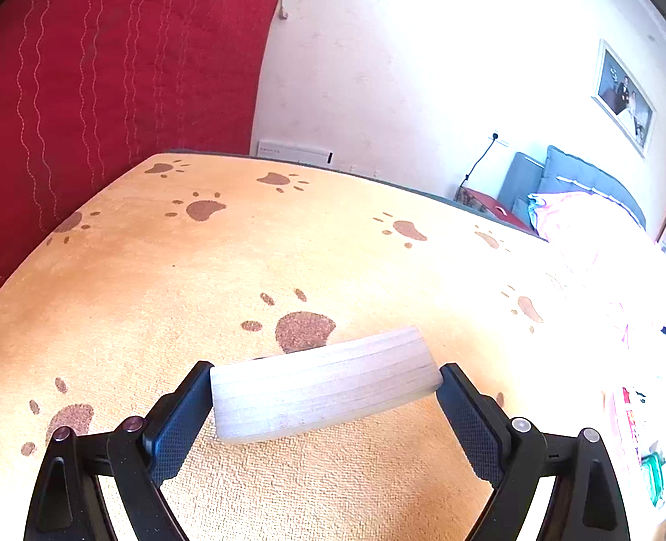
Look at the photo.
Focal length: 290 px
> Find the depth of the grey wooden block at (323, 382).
The grey wooden block at (323, 382) sits about 10.2 centimeters away.
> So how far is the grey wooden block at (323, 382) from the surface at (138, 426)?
About 6.8 centimeters, straight-line.
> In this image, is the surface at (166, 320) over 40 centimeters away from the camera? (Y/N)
N
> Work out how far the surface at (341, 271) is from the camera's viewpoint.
Somewhere near 22.7 centimeters.
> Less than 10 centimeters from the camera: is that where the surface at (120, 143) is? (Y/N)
N
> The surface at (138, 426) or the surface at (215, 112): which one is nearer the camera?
The surface at (138, 426), I think.
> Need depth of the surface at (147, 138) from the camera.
Roughly 36.3 centimeters from the viewpoint.
